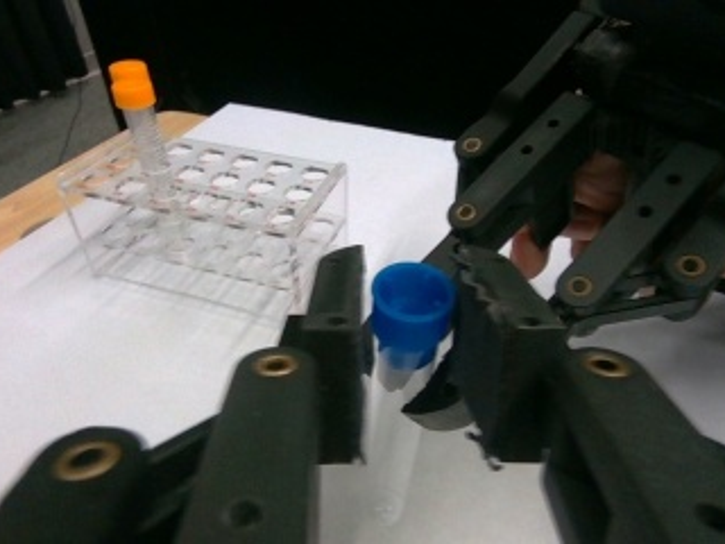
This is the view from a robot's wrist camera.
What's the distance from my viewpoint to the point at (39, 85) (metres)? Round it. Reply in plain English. 2.15 metres, roughly.
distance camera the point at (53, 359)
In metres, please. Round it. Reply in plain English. 0.28 metres, roughly.
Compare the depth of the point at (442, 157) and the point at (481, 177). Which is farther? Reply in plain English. The point at (442, 157), I'd say.
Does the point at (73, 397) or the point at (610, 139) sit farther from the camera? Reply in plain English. The point at (73, 397) is deeper.
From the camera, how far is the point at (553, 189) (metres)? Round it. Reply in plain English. About 0.14 metres from the camera.
